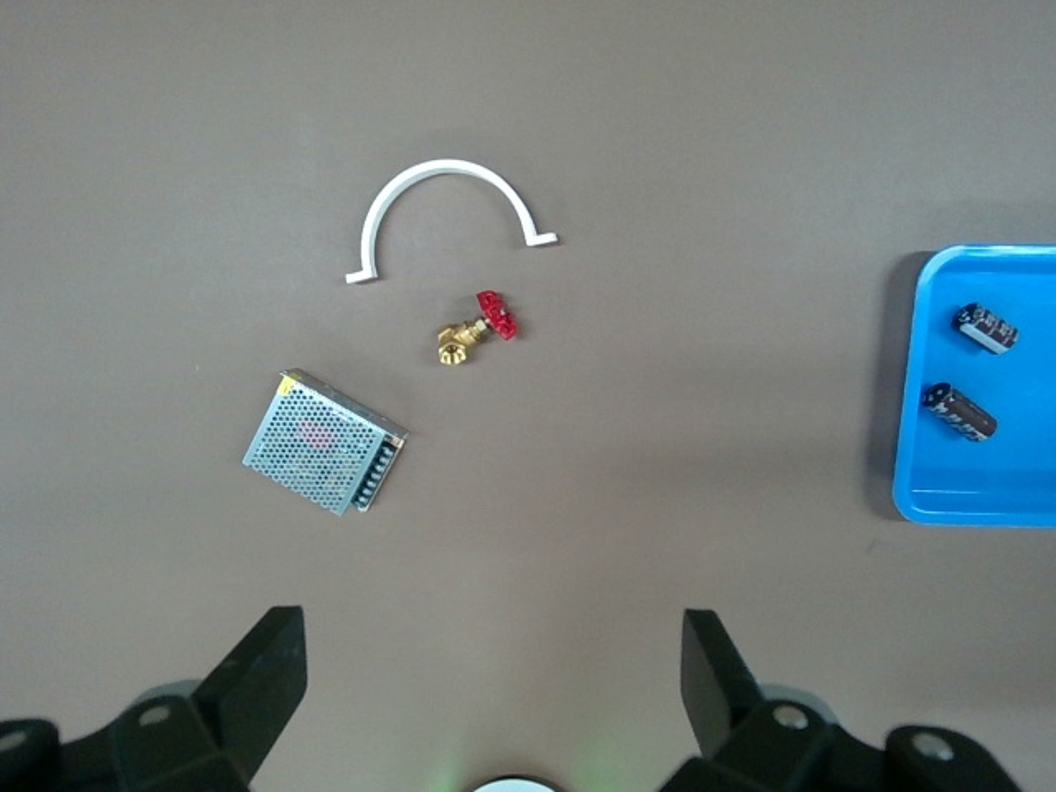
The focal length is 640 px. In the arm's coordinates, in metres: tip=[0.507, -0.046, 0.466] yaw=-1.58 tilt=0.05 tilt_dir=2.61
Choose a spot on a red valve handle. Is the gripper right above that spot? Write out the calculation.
Red valve handle: at (492, 309)
Spot straight below the gripper: (536, 401)
Error right in the image ~ -0.037 m
Error up in the image ~ 0.091 m
Image right, in the arm's axes = (cos(yaw), sin(yaw)) = (cos(-1.58), sin(-1.58)) = (-0.009, -1.000)
Image up, in the arm's axes = (-sin(yaw), cos(yaw)) = (1.000, -0.009)
Move = error right * image right + error up * image up = -0.037 * (-0.009, -1.000) + 0.091 * (1.000, -0.009) = (0.091, 0.036) m
Goal = tip + move = (0.507, -0.046) + (0.091, 0.036) = (0.598, -0.010) m
Distance to move = sqrt(0.091**2 + 0.036**2) = 0.098 m
Lined up (within 0.02 m)? 0.098 >= 0.02, so no
